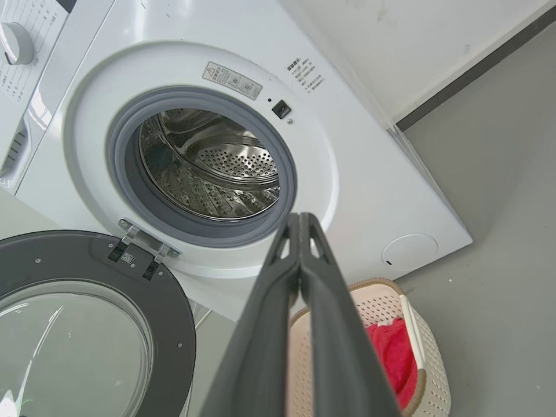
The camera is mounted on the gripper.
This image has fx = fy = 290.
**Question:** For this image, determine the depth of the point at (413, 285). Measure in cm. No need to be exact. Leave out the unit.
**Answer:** 64

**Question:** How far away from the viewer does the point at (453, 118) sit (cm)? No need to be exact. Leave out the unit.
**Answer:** 86

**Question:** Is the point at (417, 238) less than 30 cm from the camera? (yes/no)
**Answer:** no

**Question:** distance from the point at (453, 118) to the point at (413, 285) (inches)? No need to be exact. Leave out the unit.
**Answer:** 22

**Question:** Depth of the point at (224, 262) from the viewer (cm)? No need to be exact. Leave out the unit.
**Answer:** 67

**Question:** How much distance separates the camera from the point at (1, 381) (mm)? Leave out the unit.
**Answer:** 444

